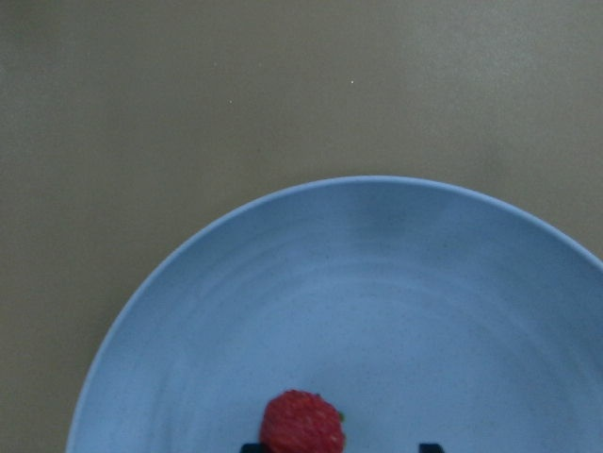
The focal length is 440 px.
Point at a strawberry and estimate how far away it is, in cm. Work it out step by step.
Pixel: (302, 424)
Edge pixels: (262, 421), (342, 421)
Apparent size = 342 - 262 = 80 px
Real size ≈ 3.0 cm
Depth = focal length · real size / apparent size = 440 · 3.0 / 80 = 16.5 cm
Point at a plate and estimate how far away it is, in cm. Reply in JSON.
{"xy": [378, 283], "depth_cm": 18.3}
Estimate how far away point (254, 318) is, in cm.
18.5
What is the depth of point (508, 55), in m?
0.201
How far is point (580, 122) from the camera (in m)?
0.190
